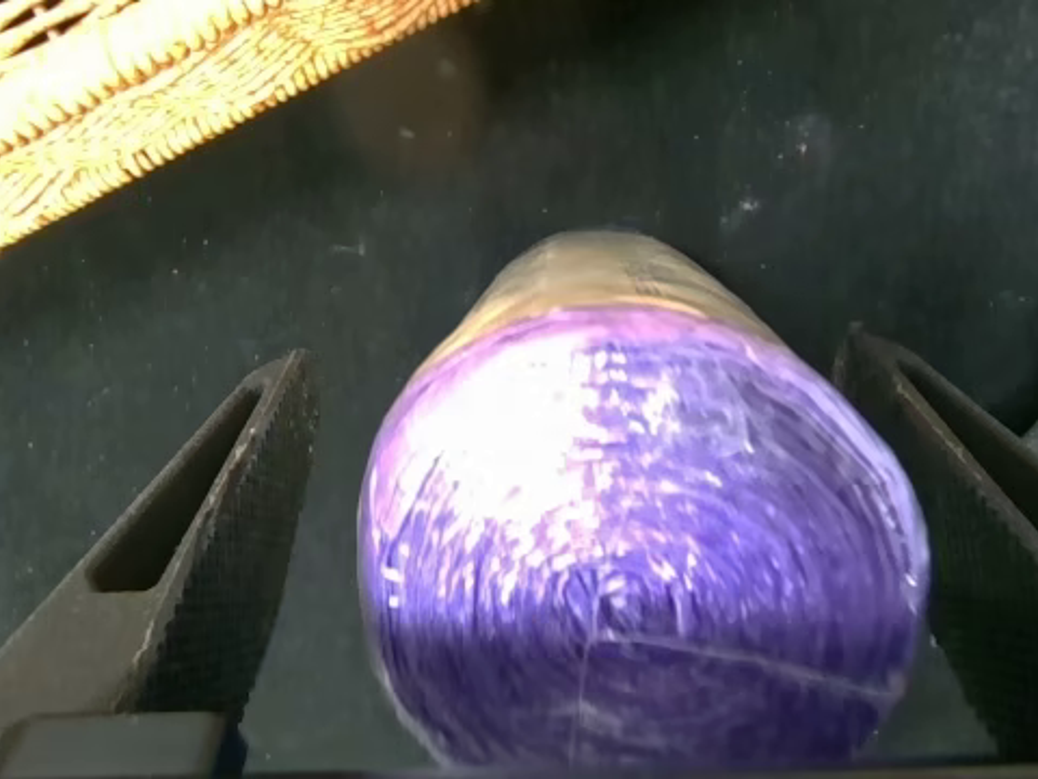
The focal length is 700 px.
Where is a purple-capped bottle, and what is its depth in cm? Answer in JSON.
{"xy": [641, 542], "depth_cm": 6.4}
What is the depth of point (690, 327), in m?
0.07
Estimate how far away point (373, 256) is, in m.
0.17
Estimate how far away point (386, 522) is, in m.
0.07
